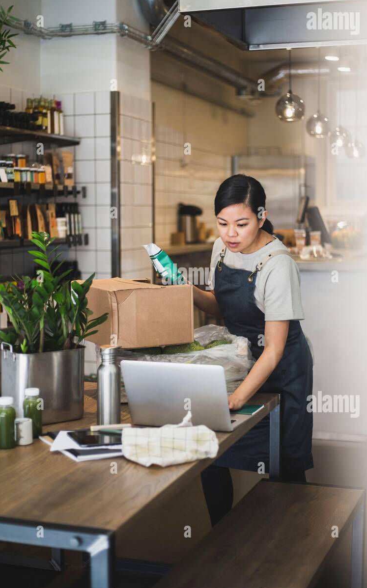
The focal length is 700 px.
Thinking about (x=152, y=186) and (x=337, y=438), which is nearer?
(x=337, y=438)

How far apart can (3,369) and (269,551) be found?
0.92m

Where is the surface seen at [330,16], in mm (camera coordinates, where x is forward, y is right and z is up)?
(2693, 562, 1058)

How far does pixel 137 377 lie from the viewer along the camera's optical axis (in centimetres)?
190

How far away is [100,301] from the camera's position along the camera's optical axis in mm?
2232

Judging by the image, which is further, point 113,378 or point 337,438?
point 337,438

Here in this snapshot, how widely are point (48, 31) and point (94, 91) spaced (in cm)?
54

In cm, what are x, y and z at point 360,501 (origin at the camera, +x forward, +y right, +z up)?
(238, 60, -71)

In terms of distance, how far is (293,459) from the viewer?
8.67 ft

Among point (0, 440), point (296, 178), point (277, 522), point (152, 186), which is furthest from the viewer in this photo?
point (296, 178)

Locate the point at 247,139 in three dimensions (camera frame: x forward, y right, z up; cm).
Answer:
(1074, 97, 235)

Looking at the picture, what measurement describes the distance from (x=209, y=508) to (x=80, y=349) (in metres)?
0.95

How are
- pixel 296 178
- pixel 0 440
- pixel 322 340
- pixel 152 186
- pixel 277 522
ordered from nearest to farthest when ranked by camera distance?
pixel 0 440 < pixel 277 522 < pixel 322 340 < pixel 152 186 < pixel 296 178

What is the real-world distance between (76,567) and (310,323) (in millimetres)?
2448

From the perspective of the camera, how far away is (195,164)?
836 centimetres

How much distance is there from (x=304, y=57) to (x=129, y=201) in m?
5.03

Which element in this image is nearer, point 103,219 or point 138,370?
point 138,370

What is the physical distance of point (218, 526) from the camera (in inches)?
84.9

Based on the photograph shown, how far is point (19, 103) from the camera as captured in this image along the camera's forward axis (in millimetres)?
5180

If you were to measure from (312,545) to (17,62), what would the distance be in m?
4.29

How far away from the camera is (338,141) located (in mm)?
6639

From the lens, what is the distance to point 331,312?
4633 mm

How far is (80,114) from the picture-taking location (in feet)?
17.8
